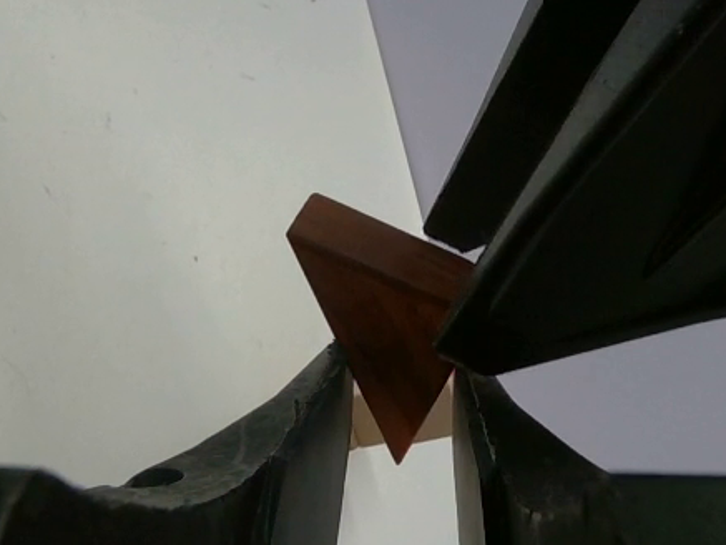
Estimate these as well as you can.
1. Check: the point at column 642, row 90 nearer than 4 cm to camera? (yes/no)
No
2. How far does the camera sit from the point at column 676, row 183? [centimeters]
9.0 cm
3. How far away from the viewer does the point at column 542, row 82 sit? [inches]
5.9 in
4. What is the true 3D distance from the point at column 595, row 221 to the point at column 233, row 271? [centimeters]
30.1 cm
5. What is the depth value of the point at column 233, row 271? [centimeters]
37.6 cm
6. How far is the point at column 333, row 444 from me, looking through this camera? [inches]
4.5 in
